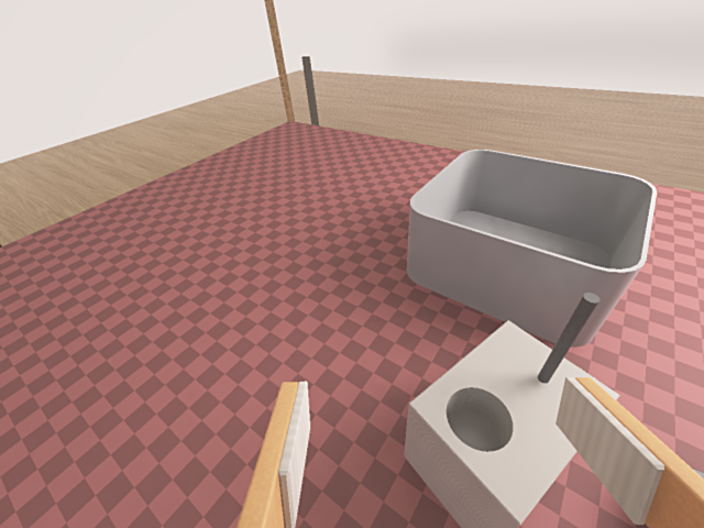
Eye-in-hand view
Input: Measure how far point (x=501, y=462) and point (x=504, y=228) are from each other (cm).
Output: 31.6
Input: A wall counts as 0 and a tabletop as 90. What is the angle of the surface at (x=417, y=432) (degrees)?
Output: 0
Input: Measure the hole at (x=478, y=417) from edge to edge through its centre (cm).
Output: 3.2
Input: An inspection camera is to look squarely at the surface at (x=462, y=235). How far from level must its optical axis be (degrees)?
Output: 0
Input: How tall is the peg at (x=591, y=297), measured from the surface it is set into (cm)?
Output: 6.5
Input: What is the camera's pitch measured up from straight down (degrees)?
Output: 49
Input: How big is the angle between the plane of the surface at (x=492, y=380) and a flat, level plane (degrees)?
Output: 0
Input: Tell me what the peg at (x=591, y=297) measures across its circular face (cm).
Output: 0.6
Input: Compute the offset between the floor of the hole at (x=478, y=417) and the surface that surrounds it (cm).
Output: 2.7
